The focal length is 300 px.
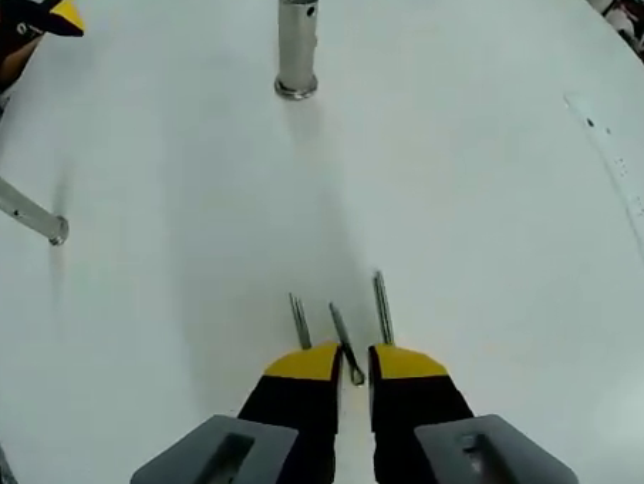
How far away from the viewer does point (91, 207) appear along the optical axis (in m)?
0.141

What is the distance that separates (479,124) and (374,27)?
0.116m

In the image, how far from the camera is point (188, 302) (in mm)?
131

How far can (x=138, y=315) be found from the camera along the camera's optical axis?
4.99 inches

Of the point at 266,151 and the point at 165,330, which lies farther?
the point at 266,151

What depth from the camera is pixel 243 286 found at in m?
0.135

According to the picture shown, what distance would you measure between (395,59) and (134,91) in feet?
0.627

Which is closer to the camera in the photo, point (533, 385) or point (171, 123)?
point (533, 385)

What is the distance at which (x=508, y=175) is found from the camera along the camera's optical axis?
0.161 meters

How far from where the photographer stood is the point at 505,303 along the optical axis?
0.137 metres

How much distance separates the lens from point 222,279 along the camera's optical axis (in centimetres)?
13.5

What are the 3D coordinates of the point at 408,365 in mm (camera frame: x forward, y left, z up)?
(93, -28, -42)

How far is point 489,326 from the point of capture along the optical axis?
0.439 feet

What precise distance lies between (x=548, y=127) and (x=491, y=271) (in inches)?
5.59

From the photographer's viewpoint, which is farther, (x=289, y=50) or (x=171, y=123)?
(x=171, y=123)

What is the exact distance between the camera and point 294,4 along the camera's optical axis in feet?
0.361

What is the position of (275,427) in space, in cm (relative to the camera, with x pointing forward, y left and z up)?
(6.7, 1.2, -4.8)

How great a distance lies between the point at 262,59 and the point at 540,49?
11.76 inches

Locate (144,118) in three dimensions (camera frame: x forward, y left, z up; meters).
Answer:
(0.159, 0.116, 0.076)

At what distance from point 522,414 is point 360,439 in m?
0.091

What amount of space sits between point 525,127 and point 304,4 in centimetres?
17.5
